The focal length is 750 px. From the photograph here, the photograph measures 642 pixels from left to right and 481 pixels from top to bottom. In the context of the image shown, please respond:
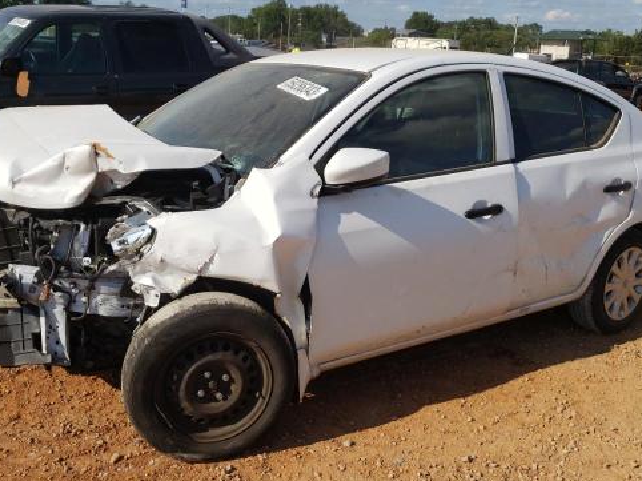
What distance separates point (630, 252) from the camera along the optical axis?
4763mm

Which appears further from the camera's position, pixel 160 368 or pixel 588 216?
pixel 588 216

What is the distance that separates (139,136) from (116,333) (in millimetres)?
983

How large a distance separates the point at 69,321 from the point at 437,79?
218 centimetres

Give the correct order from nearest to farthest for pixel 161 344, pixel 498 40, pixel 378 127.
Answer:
pixel 161 344, pixel 378 127, pixel 498 40

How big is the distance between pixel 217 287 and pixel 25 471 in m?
1.13

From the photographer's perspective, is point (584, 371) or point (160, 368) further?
point (584, 371)

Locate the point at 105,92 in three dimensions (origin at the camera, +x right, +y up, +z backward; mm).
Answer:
(-2312, 1589, -7989)

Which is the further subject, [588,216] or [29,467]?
[588,216]

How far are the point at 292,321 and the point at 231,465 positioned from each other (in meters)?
0.69

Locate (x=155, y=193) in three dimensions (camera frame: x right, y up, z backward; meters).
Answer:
(-0.76, 0.21, -3.43)

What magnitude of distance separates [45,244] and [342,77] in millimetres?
1649

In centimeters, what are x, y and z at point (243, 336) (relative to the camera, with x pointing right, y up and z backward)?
(-33, -41, -319)

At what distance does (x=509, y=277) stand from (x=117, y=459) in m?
2.19

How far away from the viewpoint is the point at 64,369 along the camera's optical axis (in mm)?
4007

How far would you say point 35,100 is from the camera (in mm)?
7711

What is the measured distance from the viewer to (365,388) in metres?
4.05

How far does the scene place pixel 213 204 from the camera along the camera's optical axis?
3264 mm

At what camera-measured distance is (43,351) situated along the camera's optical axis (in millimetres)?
3204

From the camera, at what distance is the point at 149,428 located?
3.19m

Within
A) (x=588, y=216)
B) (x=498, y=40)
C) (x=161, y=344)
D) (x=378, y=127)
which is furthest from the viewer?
(x=498, y=40)

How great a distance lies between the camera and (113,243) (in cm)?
315

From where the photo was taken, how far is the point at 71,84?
7845mm
